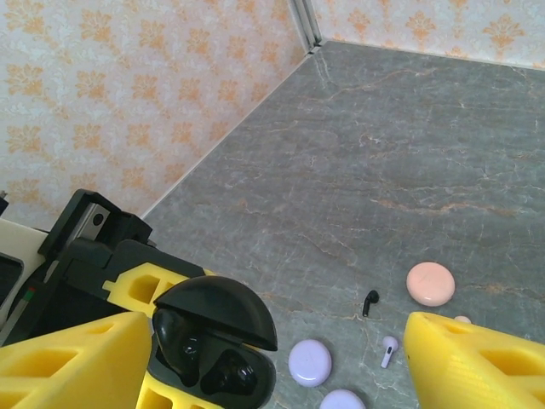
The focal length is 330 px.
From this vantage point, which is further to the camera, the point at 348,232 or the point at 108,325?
the point at 348,232

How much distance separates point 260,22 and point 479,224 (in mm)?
617

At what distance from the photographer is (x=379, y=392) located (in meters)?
0.342

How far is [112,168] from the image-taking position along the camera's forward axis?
668mm

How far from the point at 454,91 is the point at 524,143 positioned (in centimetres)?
14.7

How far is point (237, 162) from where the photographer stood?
0.649m

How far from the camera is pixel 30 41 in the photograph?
1.663ft

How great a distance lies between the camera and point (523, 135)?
444mm

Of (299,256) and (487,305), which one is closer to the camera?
(487,305)

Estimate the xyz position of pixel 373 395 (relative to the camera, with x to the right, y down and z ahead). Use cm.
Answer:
(10.1, 20.1, 34.3)

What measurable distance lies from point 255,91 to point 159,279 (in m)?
0.740

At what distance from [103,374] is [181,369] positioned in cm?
4.8

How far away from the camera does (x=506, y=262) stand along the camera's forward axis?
1.198 feet

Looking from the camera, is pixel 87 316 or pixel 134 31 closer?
pixel 87 316

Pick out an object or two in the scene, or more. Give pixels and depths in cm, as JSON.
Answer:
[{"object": "round pink case", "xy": [430, 283], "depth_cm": 36.5}, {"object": "pale earbud", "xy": [388, 348], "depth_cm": 35.4}, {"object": "tiny stemmed black earbud", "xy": [370, 302], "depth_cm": 39.5}, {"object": "grey table", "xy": [358, 170], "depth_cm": 52.0}, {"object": "black charging case", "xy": [213, 354], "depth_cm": 11.8}]

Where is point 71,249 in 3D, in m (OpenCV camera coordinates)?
(-0.086, 0.020, 0.139)

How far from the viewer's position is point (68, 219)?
151mm

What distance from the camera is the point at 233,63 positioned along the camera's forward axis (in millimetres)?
744
